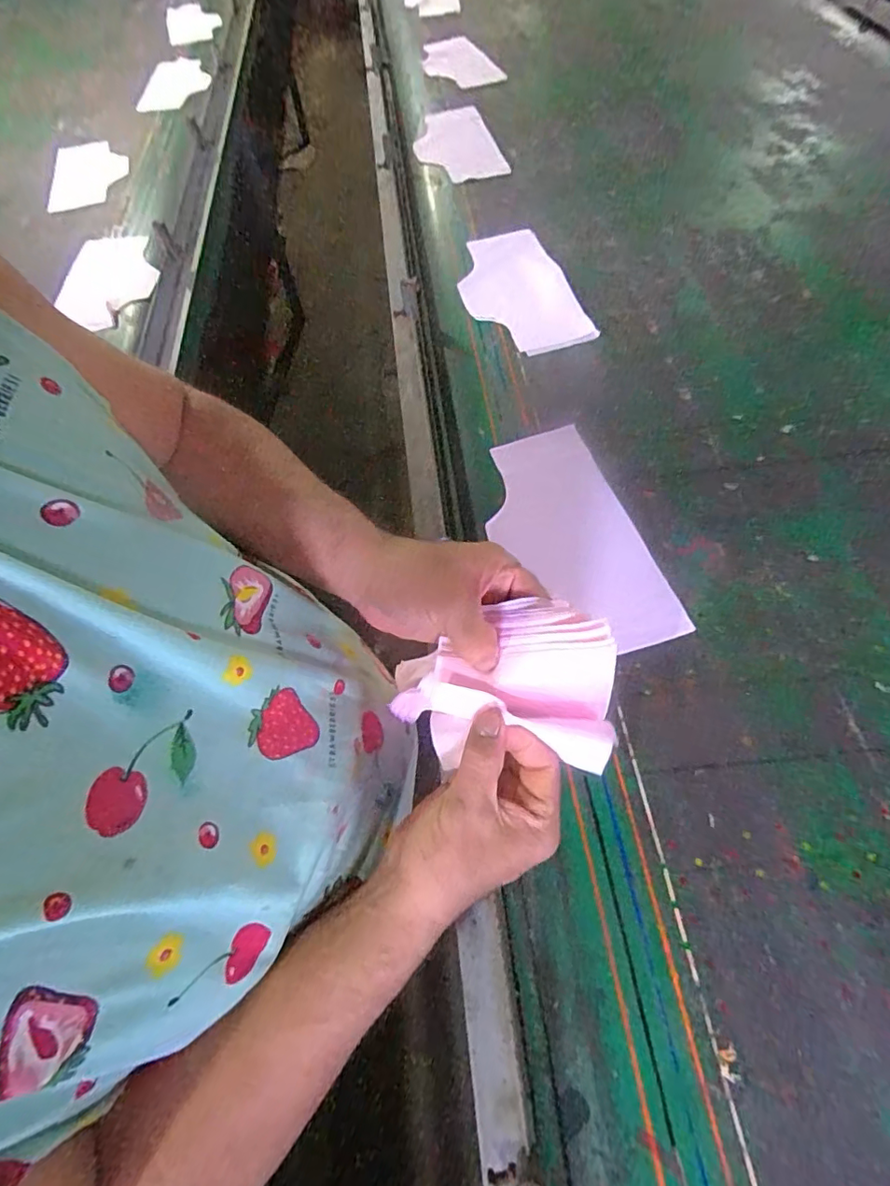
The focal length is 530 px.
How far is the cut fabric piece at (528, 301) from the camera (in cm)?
87.8
